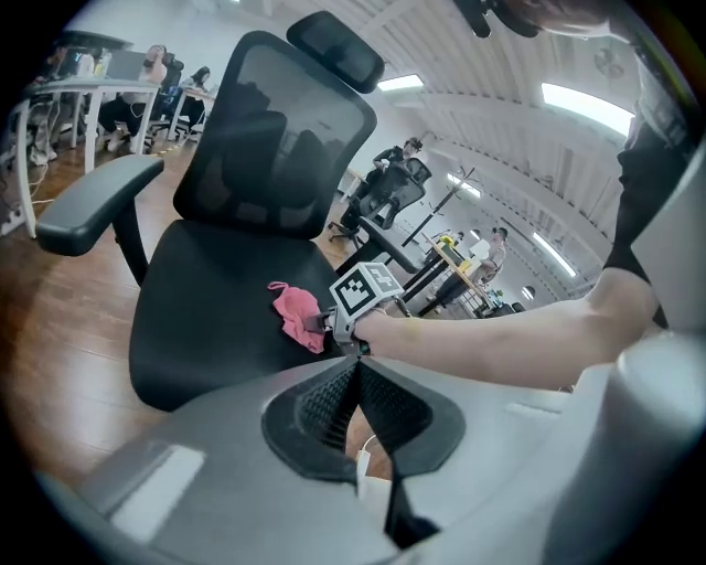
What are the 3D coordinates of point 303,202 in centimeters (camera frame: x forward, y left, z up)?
(45.8, 15.0, 23.3)

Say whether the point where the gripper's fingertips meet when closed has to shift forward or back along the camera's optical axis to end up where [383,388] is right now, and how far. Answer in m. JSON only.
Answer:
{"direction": "back", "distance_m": 0.028}

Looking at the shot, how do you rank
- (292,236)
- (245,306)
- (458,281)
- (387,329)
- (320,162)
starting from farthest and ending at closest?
1. (458,281)
2. (292,236)
3. (320,162)
4. (245,306)
5. (387,329)

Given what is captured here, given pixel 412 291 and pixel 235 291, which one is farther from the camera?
pixel 412 291

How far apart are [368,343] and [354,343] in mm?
25

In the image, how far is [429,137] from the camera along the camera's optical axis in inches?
120.92

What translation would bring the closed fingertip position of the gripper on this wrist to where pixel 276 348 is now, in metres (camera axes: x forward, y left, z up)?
(0.162, 0.148, -0.068)

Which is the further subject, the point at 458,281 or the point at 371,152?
the point at 371,152

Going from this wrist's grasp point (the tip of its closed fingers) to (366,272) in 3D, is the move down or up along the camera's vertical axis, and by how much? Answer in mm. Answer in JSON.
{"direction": "up", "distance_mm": 66}

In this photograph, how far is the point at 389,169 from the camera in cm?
129.2

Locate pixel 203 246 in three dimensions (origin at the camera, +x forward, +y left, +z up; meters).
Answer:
(0.299, 0.343, 0.078)

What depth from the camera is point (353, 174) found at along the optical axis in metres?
2.992

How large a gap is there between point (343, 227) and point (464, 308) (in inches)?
127.83

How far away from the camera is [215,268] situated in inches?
11.40

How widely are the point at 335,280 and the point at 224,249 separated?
314 mm

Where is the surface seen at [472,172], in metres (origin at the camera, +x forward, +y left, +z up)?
(1.379, -1.266, 1.161)

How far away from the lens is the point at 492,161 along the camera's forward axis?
2.184 meters

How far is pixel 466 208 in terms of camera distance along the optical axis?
3770mm

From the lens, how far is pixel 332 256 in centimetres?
158.6

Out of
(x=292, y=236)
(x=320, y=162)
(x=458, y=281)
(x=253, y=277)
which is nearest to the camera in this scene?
(x=253, y=277)

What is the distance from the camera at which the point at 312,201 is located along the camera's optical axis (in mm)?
469

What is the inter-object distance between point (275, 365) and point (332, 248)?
4.965ft

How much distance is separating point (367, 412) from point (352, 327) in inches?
5.34

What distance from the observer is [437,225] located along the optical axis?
4.032 metres

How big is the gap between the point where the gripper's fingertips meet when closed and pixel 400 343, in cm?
11.0

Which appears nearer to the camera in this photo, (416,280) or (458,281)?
(458,281)

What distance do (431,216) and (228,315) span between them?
1.927 m
